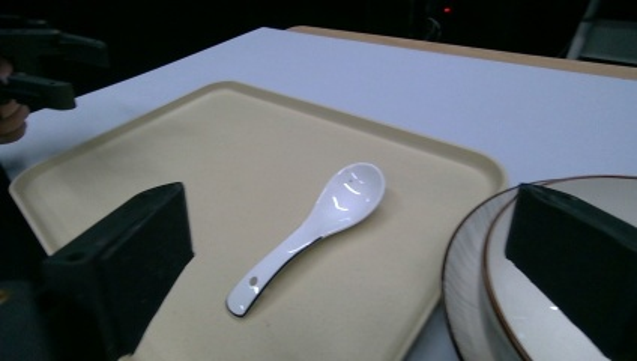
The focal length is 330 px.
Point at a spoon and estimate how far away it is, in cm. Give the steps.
Location: (316, 232)
Opposite edges: (233, 313), (378, 168)
Span in the image = √((378 − 233)² + (313 − 168)²) = 205 px
Real span ≈ 14.1 cm
Depth = focal length × real span / span in the image = 330 × 14.1 / 205 = 22.7 cm
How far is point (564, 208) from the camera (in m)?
0.075
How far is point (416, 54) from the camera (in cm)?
46.5
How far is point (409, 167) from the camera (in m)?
0.273
